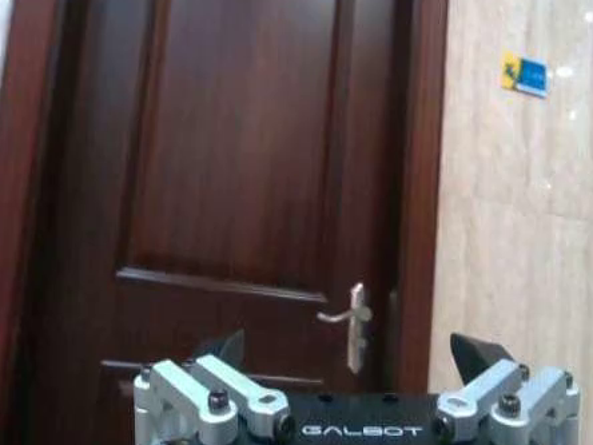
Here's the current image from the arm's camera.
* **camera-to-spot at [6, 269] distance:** 74.2 cm
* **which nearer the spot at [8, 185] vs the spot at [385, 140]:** the spot at [8, 185]
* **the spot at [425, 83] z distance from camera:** 91.4 cm
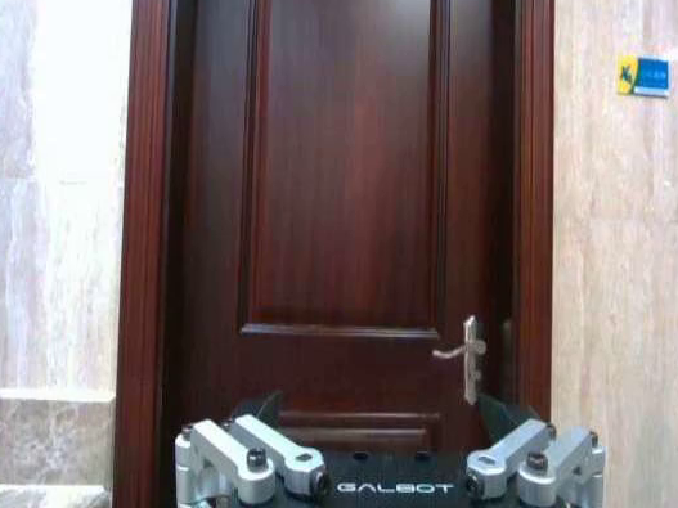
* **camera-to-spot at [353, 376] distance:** 89.9 cm
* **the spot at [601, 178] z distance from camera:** 85.6 cm
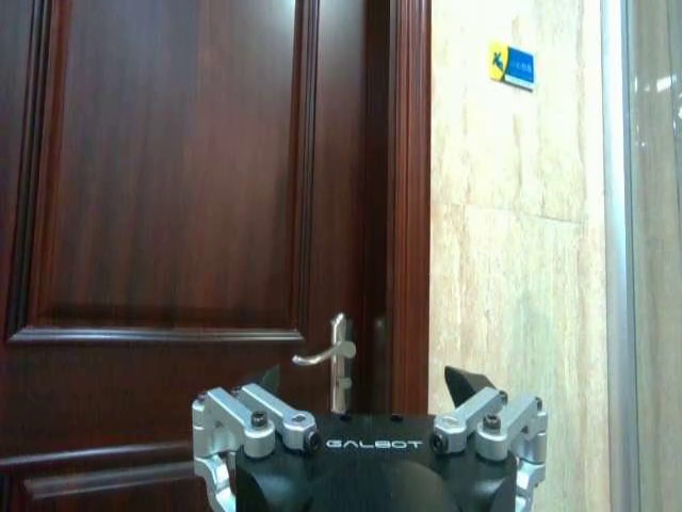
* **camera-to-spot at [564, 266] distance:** 75.9 cm
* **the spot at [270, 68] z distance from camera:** 65.7 cm
